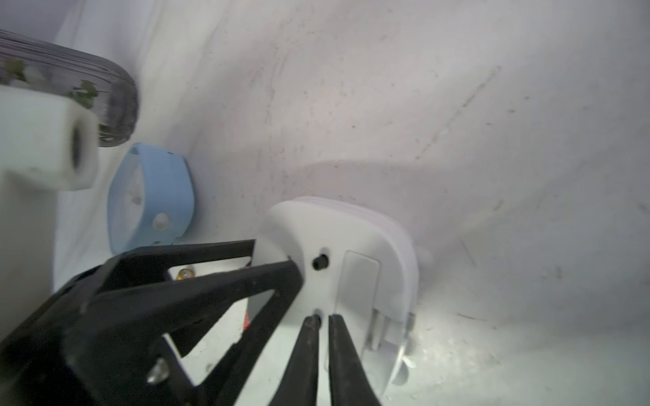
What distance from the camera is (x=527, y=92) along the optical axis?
4.14 inches

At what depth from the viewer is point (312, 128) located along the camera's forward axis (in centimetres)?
16.2

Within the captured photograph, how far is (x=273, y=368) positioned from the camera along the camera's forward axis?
0.590ft

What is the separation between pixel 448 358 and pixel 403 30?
0.17 m

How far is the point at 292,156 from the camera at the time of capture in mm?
171

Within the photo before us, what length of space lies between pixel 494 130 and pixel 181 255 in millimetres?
179

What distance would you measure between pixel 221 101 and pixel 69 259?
47.8cm

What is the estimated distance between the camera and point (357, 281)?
106 mm

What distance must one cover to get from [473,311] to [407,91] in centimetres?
11.6

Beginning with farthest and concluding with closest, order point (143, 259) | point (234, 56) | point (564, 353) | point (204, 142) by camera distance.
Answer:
point (204, 142), point (234, 56), point (143, 259), point (564, 353)

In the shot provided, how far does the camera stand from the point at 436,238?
0.406 ft

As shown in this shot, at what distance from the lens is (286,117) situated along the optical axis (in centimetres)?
17.3

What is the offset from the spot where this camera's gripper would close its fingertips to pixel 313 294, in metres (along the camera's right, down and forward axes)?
(-0.004, -0.004, 0.021)

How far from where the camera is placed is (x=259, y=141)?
7.37 inches

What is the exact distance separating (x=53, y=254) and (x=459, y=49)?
756mm

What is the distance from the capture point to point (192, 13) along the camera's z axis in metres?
0.23

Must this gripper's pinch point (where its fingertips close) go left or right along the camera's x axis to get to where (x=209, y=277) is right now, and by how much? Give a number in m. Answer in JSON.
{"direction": "left", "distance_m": 0.047}

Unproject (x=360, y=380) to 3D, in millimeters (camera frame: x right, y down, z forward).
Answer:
(11, 46, 62)

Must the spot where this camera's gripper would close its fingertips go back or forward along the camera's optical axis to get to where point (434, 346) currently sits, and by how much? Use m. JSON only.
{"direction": "forward", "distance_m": 0.029}

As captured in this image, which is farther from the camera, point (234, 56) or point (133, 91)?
point (133, 91)

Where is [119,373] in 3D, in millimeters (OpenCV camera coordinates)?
(-60, 49, 67)

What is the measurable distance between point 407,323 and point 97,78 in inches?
14.71

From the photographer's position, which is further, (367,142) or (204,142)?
(204,142)

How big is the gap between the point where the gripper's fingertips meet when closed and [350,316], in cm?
1.8

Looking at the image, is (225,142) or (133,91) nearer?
(225,142)

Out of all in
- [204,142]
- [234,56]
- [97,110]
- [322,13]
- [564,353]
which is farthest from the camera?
[97,110]

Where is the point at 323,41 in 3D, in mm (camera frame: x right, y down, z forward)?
(2, -102, 158)
